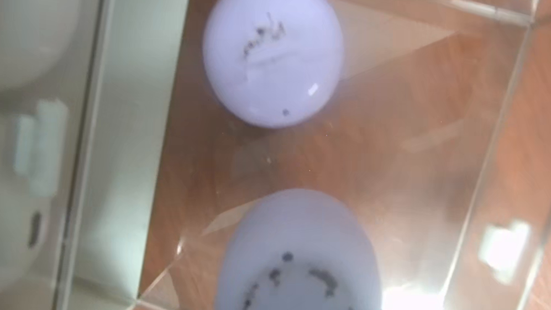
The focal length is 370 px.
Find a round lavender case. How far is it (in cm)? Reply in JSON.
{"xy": [273, 46], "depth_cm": 12.4}
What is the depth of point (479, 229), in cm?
14.6
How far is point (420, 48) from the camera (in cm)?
14.4
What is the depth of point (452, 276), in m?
0.149
